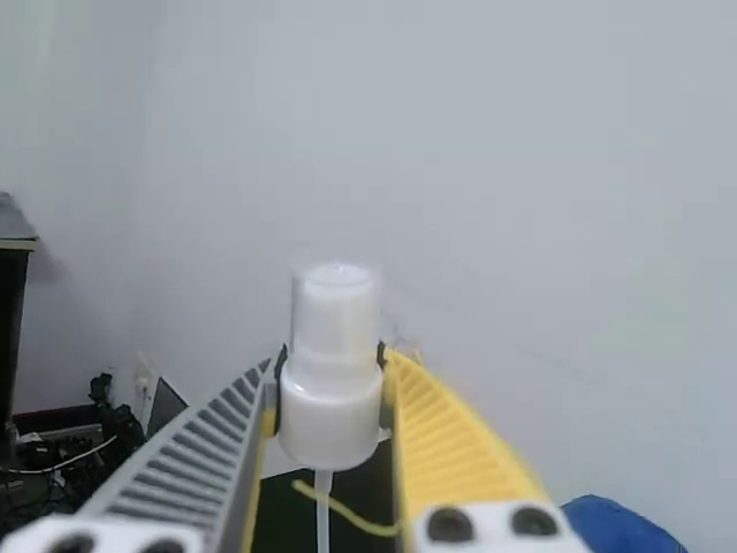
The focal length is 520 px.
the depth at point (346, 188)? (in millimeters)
583mm
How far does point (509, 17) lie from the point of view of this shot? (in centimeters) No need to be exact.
45cm
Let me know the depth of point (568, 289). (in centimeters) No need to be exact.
42cm
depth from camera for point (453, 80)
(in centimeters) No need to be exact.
49cm
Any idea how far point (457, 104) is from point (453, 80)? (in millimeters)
24mm
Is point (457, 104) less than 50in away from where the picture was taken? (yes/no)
yes
